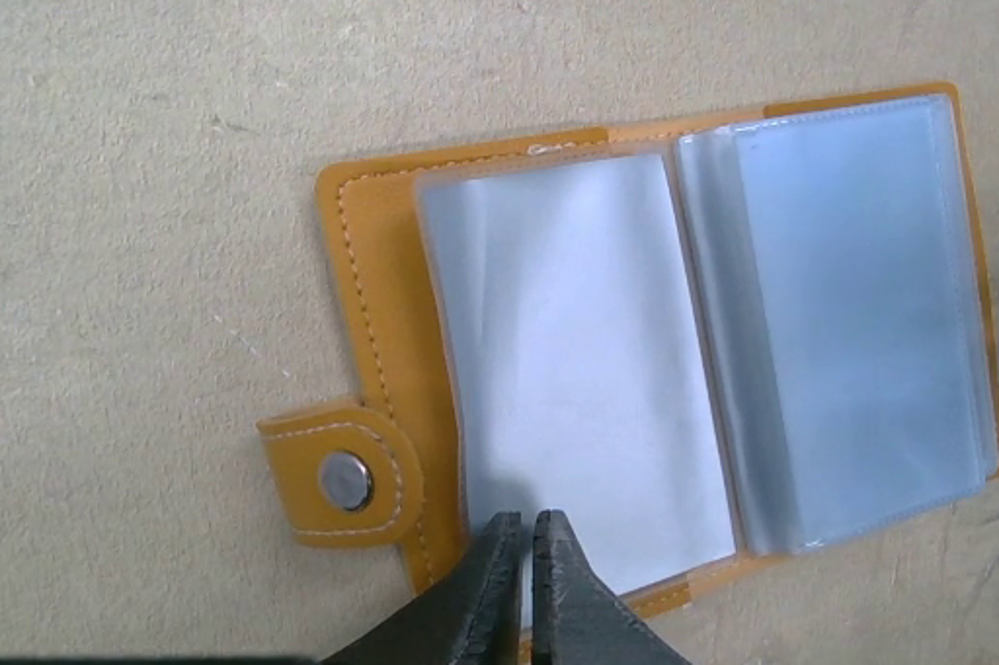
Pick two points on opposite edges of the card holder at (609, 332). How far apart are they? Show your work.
Actual size ≈ 10.5 cm
Opposite edges: (595, 130), (657, 611)
Size in the image = √((657 − 595)² + (611 − 130)²) = 485 px
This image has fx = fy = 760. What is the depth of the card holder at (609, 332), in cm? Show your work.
Depth = focal length × actual size ÷ size in the image = 760 × 10.5 ÷ 485 = 16.5 cm
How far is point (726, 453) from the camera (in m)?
0.17
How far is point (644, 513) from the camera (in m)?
0.16
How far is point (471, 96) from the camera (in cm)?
14.8
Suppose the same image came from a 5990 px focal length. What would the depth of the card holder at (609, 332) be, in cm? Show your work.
Depth = focal length × actual size ÷ size in the image = 5990 × 10.5 ÷ 485 = 129.7 cm
